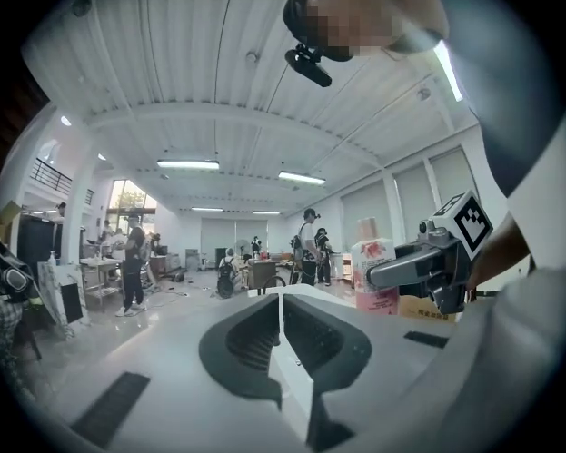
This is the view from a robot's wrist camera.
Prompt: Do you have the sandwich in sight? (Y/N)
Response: N.

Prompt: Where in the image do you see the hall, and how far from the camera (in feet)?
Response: x=309, y=245, 6.6 ft

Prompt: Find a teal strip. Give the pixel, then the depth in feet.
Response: No teal strip visible.

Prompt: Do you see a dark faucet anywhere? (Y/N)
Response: N.

